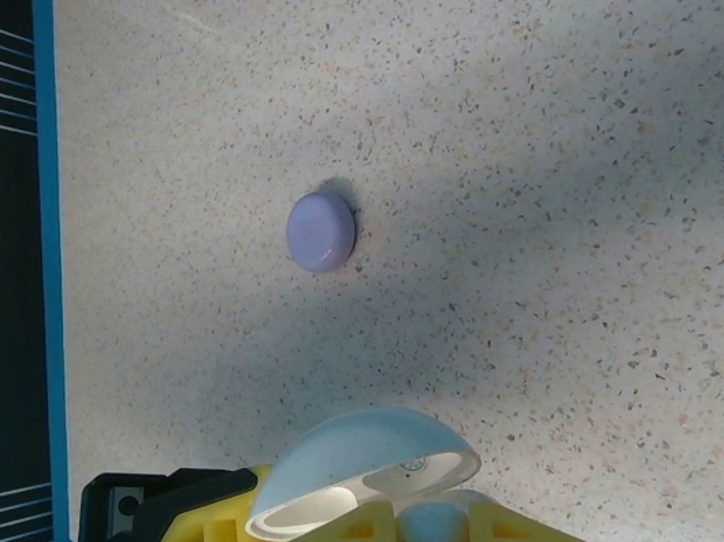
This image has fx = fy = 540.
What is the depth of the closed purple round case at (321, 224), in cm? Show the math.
Real size ~ 5.0 cm
Opposite edges: (321, 189), (321, 273)
Size in the image = 273 - 189 = 84 px
Distance from the camera = focal length * real size / size in the image = 540 * 5.0 / 84 = 32.1 cm
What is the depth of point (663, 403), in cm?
22.5
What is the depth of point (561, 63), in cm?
24.6
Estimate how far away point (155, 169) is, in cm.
46.6
